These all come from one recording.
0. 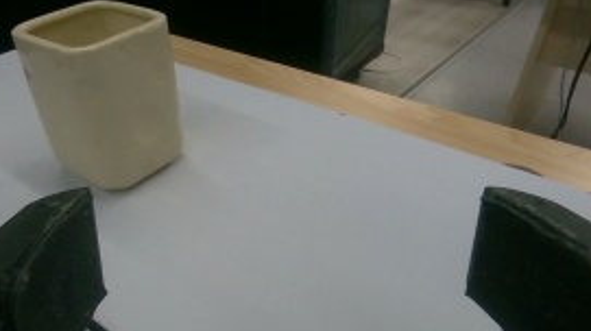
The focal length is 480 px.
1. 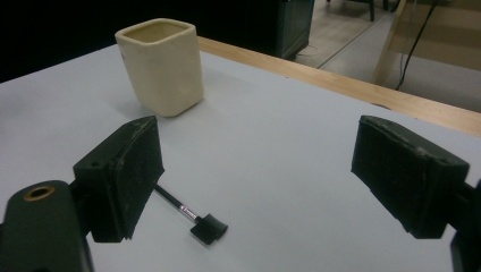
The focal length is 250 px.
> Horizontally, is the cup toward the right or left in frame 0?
left
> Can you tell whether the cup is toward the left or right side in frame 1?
left
